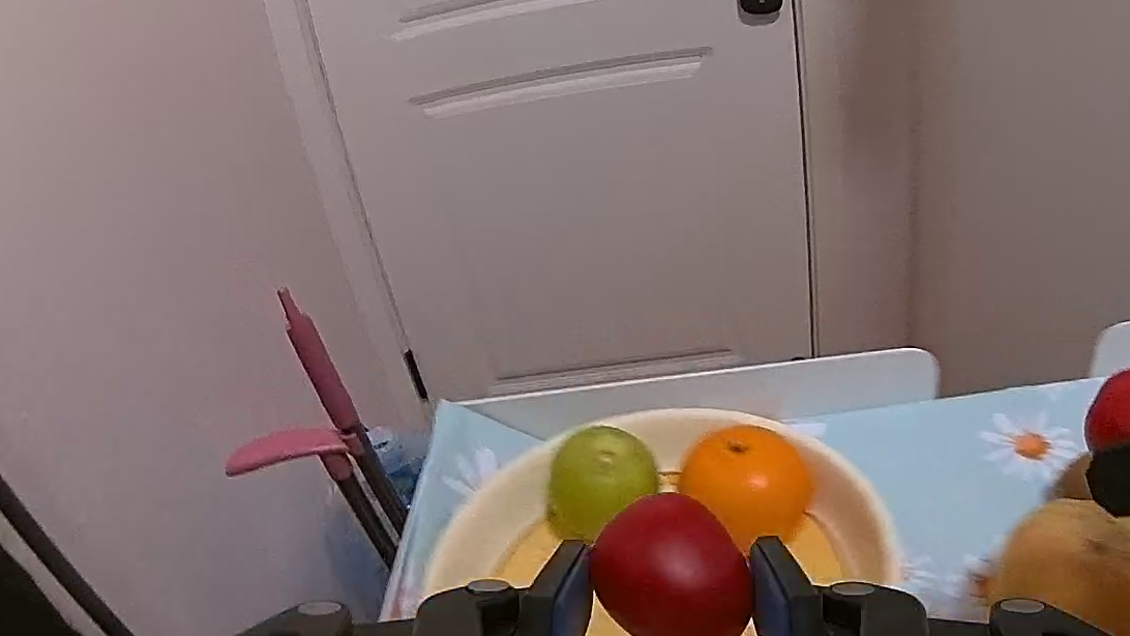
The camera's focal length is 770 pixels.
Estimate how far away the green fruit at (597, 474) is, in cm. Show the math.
Actual size ≈ 5.7 cm
Edge pixels: (546, 515), (642, 440)
Apparent size = √((642 − 546)² + (515 − 440)²) = 122 px
Distance = focal length × actual size / apparent size = 770 × 5.7 / 122 = 36.0 cm
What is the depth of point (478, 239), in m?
1.305
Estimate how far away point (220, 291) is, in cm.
90.7
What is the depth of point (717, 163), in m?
1.244
